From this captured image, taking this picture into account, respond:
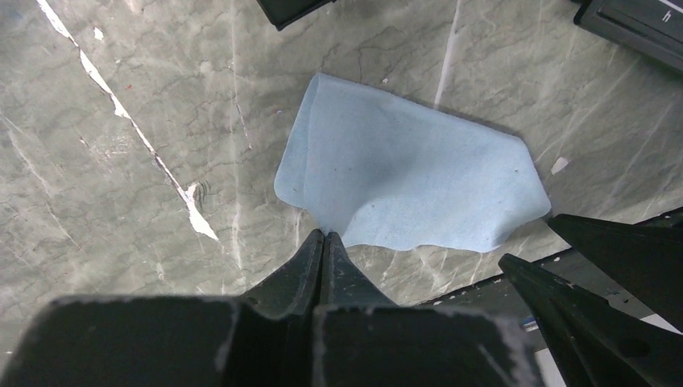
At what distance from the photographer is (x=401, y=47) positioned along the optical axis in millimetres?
127

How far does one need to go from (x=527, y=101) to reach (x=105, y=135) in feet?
0.557

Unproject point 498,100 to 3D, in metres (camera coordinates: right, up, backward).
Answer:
(0.067, 0.041, -0.148)

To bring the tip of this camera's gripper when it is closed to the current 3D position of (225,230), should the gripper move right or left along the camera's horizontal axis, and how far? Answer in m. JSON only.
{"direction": "left", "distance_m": 0.047}

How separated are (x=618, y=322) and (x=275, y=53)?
0.159m

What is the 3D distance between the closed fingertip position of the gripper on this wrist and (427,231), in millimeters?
60

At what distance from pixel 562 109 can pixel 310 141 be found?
116 mm

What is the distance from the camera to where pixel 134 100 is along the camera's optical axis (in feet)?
0.390

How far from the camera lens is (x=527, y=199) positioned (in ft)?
0.593

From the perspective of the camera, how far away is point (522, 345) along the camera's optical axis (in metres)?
0.031

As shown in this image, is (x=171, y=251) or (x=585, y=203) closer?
(x=171, y=251)

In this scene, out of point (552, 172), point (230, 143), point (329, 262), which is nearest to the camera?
point (329, 262)

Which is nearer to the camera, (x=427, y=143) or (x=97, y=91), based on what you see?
(x=97, y=91)

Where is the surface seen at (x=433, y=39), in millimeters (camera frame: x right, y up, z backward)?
(34, 57, -128)

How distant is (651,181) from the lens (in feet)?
0.655

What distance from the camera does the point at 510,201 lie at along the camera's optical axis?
17.9 centimetres

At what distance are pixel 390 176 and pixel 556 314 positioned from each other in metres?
0.100

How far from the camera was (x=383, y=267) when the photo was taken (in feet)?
0.638

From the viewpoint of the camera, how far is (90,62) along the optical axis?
0.110 meters

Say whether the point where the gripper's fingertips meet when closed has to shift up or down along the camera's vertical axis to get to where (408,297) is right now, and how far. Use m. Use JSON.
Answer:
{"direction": "down", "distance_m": 0.045}

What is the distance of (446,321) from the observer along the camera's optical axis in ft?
0.107

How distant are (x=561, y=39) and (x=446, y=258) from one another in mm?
120

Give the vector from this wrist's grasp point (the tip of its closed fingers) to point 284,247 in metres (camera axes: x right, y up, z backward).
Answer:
(-0.021, -0.008, -0.022)

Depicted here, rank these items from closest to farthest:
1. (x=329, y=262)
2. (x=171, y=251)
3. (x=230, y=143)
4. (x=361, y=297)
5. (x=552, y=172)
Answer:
(x=361, y=297)
(x=329, y=262)
(x=230, y=143)
(x=171, y=251)
(x=552, y=172)

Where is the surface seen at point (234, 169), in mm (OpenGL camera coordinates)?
(-43, 11, -142)

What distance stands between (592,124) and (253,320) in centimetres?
18.9
